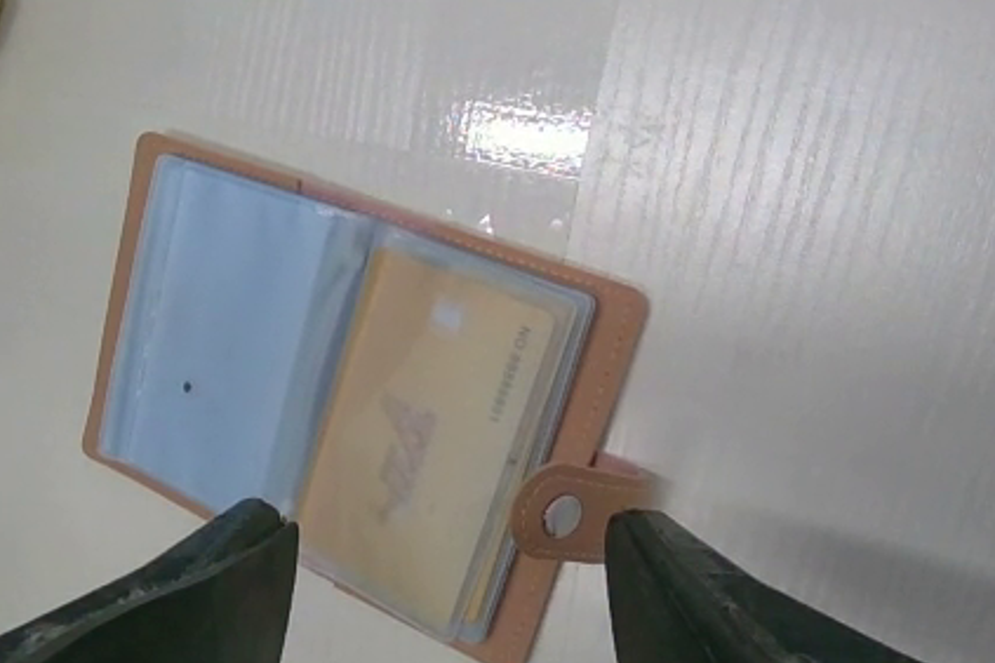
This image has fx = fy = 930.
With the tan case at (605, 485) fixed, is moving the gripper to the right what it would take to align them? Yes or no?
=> yes
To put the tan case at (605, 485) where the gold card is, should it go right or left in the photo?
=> left
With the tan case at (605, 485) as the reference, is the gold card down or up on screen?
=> up
